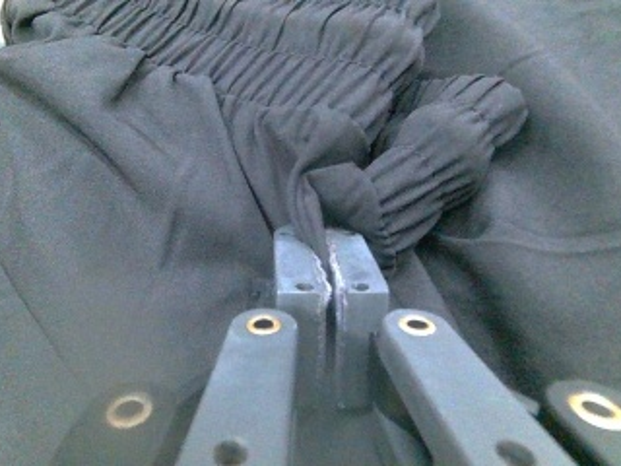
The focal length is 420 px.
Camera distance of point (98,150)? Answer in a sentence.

Point (98,150) sits about 153 millimeters away.

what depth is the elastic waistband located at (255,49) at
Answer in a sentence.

It's 168 millimeters away.

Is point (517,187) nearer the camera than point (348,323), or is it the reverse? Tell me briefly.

Point (348,323).

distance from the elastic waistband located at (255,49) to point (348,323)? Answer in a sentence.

That's roughly 129 millimeters.

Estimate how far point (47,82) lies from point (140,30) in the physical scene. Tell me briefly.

Roughly 47 millimeters in a straight line.

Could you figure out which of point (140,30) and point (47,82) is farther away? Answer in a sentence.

That would be point (140,30).

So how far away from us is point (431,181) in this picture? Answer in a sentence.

That's 127 millimeters.

